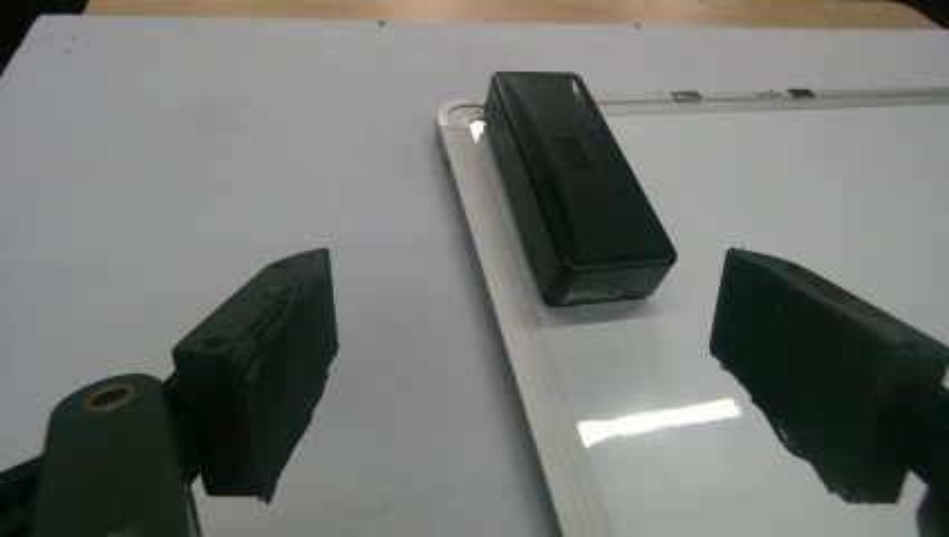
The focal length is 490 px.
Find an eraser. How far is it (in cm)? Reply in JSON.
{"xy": [576, 184], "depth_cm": 20.2}
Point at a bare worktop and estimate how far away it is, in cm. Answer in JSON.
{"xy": [224, 168], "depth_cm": 23.4}
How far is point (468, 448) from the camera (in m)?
0.168
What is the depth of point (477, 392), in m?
0.181
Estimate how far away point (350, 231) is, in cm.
22.0
